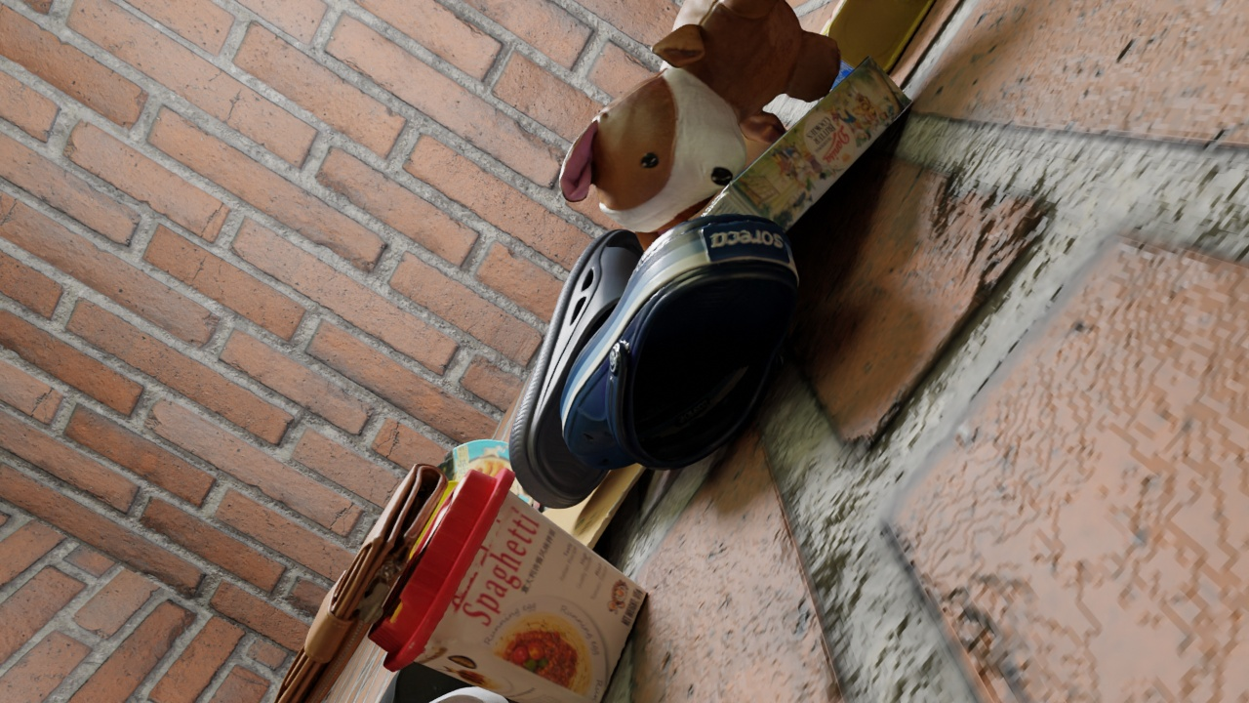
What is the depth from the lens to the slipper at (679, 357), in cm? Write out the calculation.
Edges: (768, 219), (607, 469)
Real span across the line of sight ≈ 17.4 cm
Apparent span = √((768 - 607)² + (469 - 219)²) = 297 px
Focal length ≈ 900 px
Depth = focal length × real span / apparent span = 900 × 17.4 / 297 = 52.7 cm
